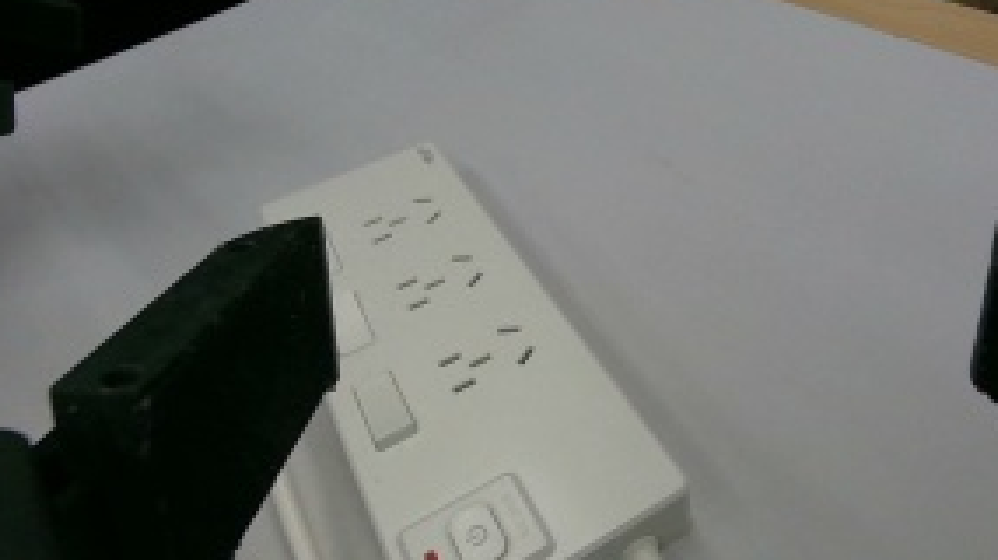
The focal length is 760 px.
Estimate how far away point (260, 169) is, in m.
0.40
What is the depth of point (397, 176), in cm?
34.6
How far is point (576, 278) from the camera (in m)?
0.32
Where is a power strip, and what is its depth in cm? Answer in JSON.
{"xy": [516, 470], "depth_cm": 22.8}
